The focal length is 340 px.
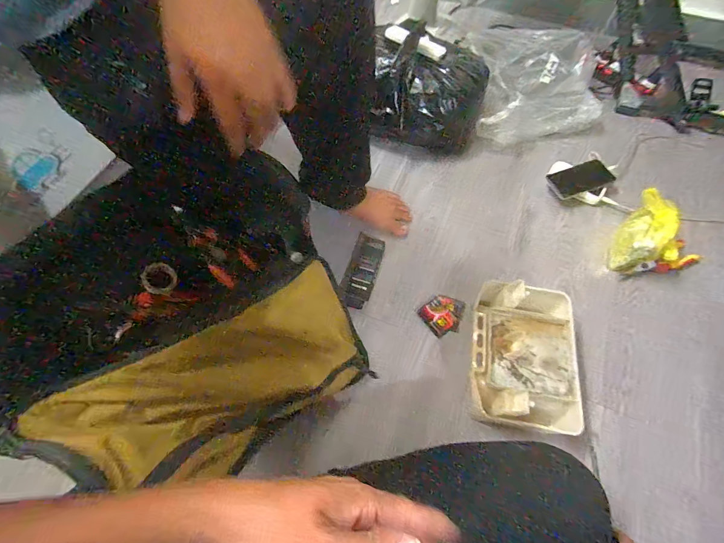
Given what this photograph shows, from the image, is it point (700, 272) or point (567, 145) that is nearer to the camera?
point (700, 272)

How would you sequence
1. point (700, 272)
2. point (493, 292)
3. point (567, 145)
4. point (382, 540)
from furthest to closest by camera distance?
point (567, 145), point (700, 272), point (493, 292), point (382, 540)

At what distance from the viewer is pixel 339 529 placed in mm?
213

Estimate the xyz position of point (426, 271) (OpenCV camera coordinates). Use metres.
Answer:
(0.141, 0.001, 0.737)

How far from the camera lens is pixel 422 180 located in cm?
84.3

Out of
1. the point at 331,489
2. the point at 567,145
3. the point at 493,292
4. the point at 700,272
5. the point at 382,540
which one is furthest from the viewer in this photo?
the point at 567,145

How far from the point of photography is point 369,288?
2.346ft

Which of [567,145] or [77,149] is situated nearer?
[77,149]

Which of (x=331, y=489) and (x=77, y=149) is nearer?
(x=331, y=489)

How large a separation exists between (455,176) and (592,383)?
1.716ft

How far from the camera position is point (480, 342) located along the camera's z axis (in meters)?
0.582

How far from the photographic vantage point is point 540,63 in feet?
2.957

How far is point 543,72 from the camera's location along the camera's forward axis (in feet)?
2.945

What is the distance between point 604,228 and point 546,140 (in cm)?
28.5

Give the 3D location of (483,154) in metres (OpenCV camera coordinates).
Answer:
(0.303, -0.288, 0.838)

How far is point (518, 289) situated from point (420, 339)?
20.2cm

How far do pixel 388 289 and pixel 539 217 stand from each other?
408mm

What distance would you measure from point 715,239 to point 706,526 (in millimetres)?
621

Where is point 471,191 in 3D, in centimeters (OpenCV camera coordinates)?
(26.4, -19.1, 81.4)

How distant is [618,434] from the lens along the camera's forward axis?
56.7cm

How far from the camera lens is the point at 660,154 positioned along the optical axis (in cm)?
92.2

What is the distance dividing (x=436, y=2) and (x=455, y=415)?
1136 mm

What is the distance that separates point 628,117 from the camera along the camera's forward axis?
38.77 inches
